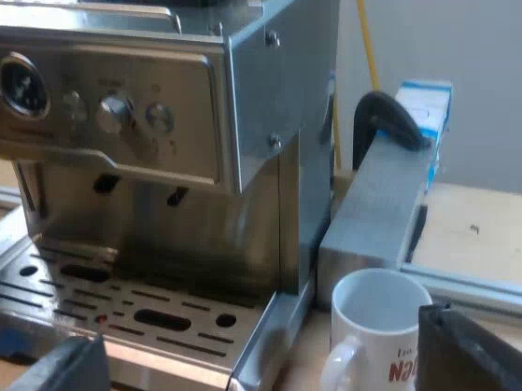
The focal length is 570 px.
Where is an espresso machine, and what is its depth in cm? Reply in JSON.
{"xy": [161, 126], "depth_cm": 36.2}
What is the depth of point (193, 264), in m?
0.575
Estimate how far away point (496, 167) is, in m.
1.037
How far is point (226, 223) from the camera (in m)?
0.530
